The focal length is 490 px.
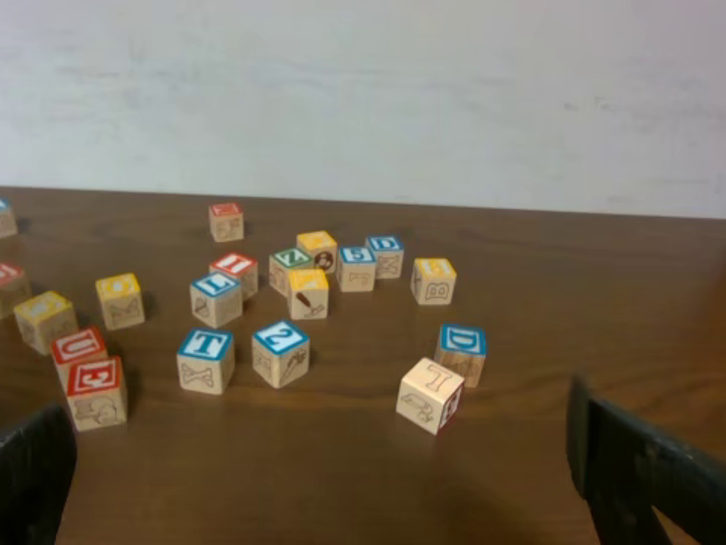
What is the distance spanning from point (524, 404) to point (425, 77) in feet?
1.250

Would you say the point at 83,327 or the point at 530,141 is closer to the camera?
the point at 83,327

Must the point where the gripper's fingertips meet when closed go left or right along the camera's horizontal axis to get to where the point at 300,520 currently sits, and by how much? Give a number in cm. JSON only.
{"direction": "left", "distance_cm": 2.4}

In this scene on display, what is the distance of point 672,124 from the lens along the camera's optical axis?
0.627 metres

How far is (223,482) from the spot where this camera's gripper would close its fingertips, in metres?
0.206

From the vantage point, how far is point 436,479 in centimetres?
28.8

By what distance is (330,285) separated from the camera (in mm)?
452

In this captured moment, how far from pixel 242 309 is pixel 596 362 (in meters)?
0.285

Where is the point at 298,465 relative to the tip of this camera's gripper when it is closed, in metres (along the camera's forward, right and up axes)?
(0.190, -0.029, -0.078)

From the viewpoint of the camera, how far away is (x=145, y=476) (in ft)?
0.872

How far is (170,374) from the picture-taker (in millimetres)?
334

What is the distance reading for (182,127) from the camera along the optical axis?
0.560m

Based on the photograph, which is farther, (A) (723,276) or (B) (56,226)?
(A) (723,276)

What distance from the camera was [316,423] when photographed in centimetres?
31.4

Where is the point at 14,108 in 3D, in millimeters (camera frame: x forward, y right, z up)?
(531, -405, 191)

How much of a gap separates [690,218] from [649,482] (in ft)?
2.355

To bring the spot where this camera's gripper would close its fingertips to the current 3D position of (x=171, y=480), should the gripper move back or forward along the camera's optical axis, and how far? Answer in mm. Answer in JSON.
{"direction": "forward", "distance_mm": 171}

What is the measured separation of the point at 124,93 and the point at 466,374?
47.8cm

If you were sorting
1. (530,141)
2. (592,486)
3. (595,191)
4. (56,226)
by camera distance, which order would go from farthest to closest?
(595,191), (530,141), (56,226), (592,486)

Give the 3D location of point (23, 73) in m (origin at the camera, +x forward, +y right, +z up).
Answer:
(0.514, -0.382, 0.224)

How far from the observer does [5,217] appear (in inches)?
18.24

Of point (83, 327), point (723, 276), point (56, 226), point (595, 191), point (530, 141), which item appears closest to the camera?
point (83, 327)

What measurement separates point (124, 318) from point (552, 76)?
52.4 cm

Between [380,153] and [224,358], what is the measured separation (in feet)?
1.205

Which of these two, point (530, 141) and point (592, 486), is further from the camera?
point (530, 141)

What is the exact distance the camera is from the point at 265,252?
0.496 meters

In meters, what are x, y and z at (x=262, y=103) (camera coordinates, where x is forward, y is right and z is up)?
(0.557, -0.117, 0.195)
